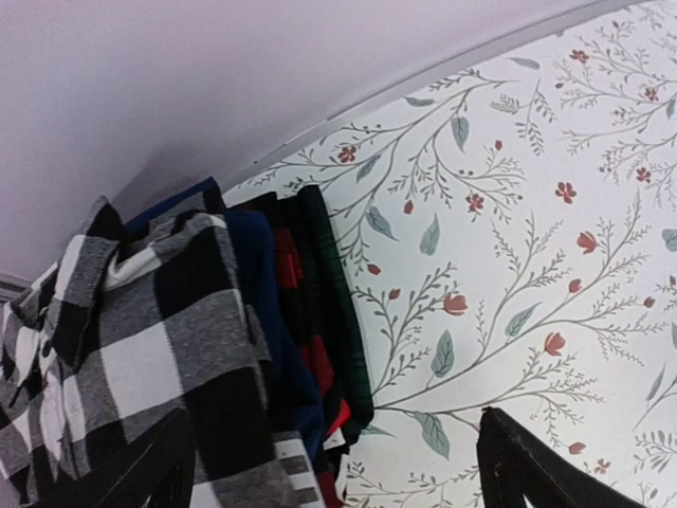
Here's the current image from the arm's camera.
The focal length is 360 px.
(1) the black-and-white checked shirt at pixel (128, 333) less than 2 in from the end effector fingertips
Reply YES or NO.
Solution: NO
